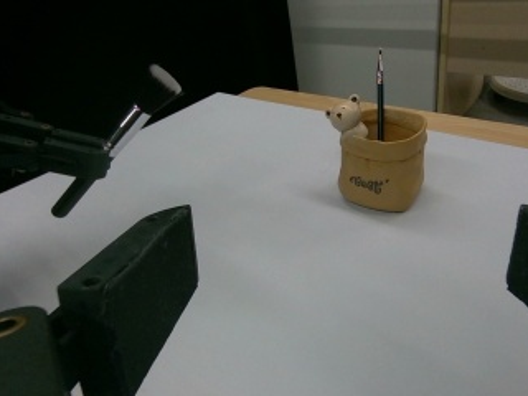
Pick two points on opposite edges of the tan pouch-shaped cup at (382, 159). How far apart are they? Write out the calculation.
Physical span: about 10.0 cm
Edges: (378, 208), (387, 108)
Apparent span = sqrt((387 - 378)^2 + (208 - 108)^2) = 100 px
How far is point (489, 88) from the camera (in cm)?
201.5
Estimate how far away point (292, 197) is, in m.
0.386
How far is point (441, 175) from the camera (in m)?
0.381
